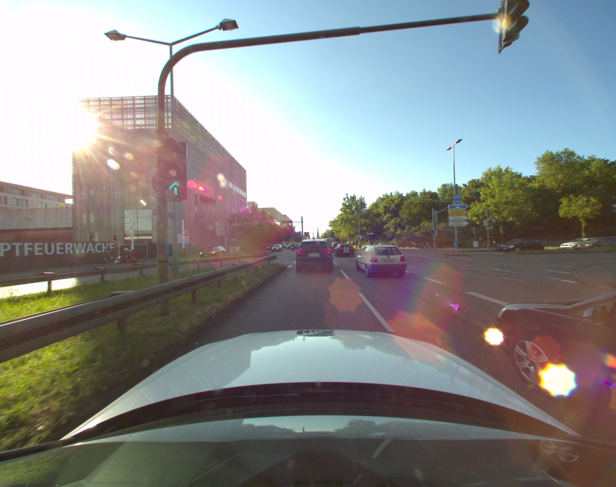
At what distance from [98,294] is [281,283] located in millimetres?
5389

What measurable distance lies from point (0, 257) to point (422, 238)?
2096 inches

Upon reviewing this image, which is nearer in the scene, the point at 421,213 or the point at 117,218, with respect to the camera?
the point at 117,218

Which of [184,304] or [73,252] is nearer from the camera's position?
[184,304]

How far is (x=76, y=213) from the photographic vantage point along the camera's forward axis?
39.2 m

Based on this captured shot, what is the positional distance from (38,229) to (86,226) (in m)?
8.68

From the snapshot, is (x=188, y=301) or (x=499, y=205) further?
(x=499, y=205)

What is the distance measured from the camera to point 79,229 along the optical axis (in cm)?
3923

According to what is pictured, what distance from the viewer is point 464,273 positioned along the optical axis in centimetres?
1073

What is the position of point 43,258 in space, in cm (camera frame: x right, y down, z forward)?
(-2337, 144, 2005)

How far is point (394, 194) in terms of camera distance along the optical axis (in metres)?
62.6

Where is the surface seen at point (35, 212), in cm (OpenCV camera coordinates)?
(-4760, -499, 3962)

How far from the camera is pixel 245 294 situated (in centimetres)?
654

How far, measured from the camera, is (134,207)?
39.0 meters

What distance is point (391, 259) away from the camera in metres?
9.35

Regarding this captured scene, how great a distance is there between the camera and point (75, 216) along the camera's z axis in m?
39.2

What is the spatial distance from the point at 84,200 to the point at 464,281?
5451cm

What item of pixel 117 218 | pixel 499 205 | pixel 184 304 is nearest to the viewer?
pixel 184 304

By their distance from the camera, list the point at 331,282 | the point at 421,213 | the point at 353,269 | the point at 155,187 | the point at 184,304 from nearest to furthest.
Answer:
the point at 155,187, the point at 184,304, the point at 331,282, the point at 353,269, the point at 421,213

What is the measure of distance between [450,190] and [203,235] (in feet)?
219

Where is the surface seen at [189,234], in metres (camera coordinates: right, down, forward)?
(-22.94, -1.36, 43.13)

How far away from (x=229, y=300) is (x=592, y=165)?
7434cm

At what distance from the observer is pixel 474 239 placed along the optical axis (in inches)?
1656
